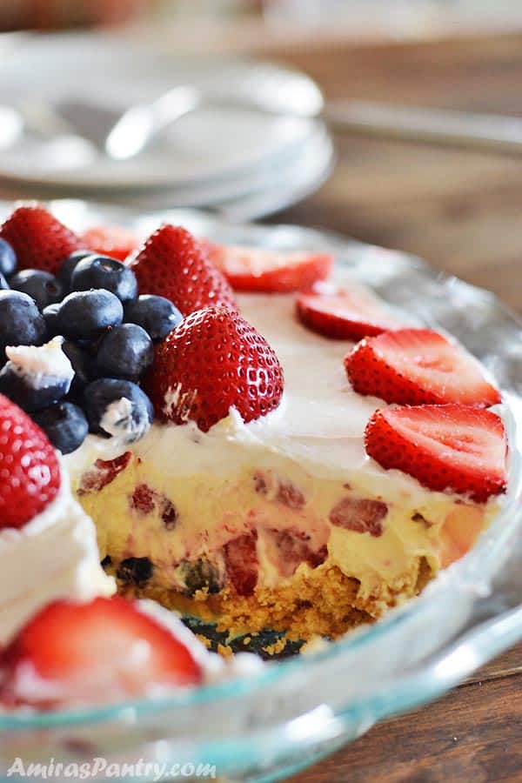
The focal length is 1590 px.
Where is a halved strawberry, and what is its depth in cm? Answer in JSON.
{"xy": [418, 371], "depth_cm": 38.4}
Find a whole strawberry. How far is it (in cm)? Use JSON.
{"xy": [213, 370], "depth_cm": 36.2}
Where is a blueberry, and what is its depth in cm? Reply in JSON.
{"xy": [117, 409], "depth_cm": 35.5}
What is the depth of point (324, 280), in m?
0.442
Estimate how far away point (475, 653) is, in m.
0.310
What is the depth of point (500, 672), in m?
0.355
